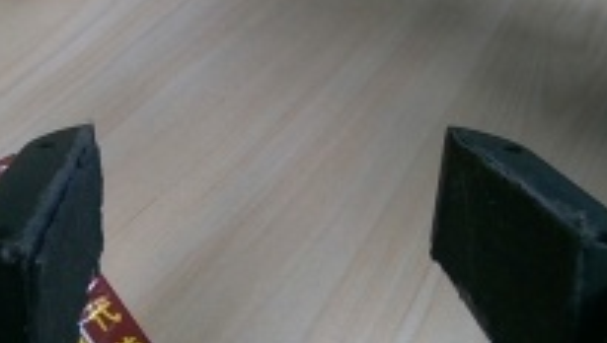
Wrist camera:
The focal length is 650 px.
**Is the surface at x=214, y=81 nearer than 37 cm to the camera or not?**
yes

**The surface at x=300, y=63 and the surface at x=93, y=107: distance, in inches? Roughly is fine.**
Around 3 in.

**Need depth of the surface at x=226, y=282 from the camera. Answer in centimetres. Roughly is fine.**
It's roughly 18 cm from the lens.

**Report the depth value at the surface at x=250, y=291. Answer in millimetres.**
About 184 mm from the camera.

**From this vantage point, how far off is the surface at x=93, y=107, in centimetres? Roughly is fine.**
Close to 20 cm.

